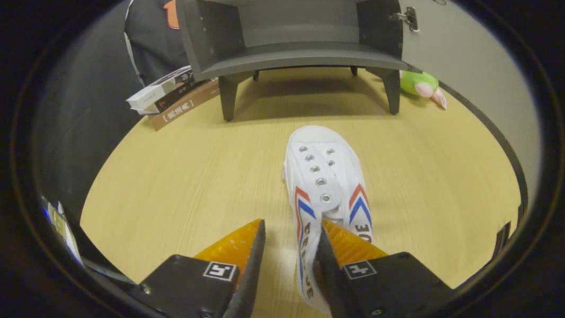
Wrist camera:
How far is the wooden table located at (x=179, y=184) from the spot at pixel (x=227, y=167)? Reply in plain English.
Going straight from the wooden table located at (x=179, y=184) to the spot at pixel (x=227, y=167) covers 8.9 cm.
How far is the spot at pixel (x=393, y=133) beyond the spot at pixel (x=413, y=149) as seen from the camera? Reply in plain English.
Along the optical axis, the spot at pixel (x=393, y=133) is offset behind the spot at pixel (x=413, y=149) by 3.8 cm.
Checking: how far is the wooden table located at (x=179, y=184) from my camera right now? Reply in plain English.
Looking through the camera, the wooden table located at (x=179, y=184) is about 23.6 cm away.
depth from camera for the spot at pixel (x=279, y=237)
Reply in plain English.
The spot at pixel (x=279, y=237) has a depth from the camera of 16.3 cm.
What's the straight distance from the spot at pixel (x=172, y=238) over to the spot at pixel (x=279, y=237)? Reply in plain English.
The distance separating the spot at pixel (x=172, y=238) and the spot at pixel (x=279, y=237) is roughly 14.2 cm.
